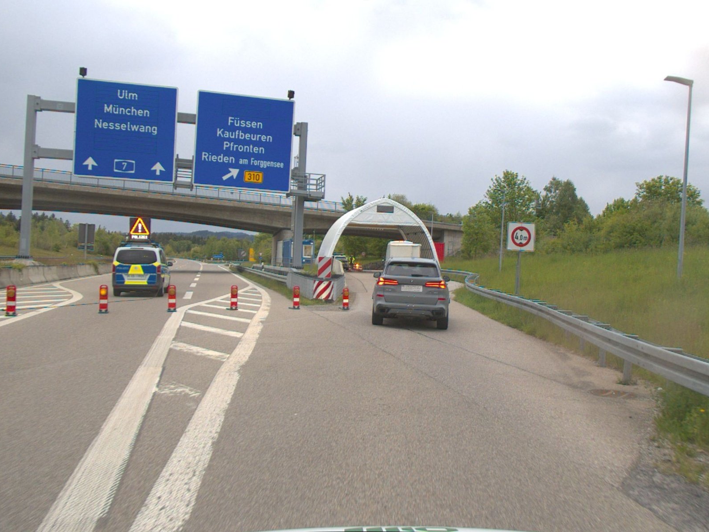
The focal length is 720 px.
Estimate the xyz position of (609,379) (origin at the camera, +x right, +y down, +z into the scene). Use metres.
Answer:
(3.91, 1.66, 10.92)

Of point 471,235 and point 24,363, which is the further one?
point 471,235

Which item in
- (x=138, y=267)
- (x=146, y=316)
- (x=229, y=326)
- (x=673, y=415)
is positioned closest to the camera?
(x=673, y=415)

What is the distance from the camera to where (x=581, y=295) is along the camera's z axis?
78.6 ft

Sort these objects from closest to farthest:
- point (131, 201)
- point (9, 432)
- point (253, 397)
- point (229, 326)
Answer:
1. point (9, 432)
2. point (253, 397)
3. point (229, 326)
4. point (131, 201)

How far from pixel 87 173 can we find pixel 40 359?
1183 inches

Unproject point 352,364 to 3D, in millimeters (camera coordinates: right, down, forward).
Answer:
(-38, 1419, 10822)

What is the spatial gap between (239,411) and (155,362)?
379 cm

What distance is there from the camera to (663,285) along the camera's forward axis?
69.0ft

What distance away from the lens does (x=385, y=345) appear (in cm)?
1366

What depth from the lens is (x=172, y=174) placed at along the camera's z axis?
3935cm

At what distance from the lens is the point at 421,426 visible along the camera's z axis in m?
6.80

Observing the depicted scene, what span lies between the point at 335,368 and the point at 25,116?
114 ft

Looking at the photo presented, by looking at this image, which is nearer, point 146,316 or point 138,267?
point 146,316

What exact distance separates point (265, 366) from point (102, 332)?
227 inches

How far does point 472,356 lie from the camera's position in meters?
12.7

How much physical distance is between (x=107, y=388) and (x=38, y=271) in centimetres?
3307

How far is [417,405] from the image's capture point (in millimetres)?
7697

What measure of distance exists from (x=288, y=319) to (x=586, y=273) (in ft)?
47.0

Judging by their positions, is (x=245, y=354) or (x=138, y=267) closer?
(x=245, y=354)

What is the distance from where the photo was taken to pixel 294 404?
7739 mm

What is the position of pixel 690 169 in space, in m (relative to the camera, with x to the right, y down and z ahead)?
(9.99, -2.74, 21.17)

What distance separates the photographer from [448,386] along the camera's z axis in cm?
906
